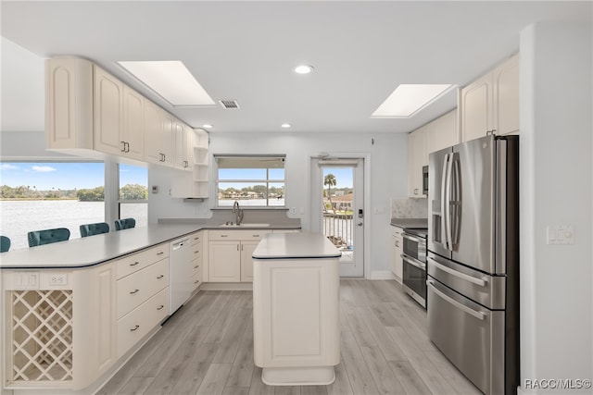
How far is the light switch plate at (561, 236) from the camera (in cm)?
192.9
